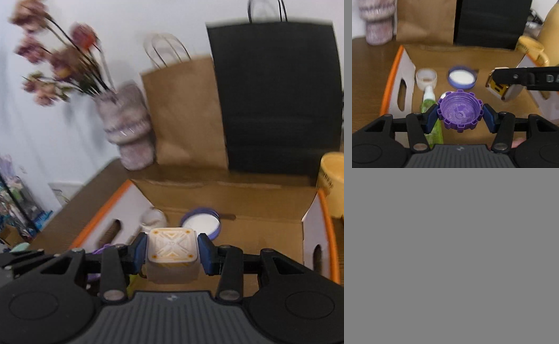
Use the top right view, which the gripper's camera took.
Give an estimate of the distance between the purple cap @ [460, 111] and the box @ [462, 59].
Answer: roughly 19.5 cm
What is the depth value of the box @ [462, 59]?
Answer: roughly 32.7 cm
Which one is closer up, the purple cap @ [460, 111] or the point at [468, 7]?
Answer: the purple cap @ [460, 111]
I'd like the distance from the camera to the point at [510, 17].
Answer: roughly 40.5 cm
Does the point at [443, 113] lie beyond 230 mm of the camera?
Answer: nope
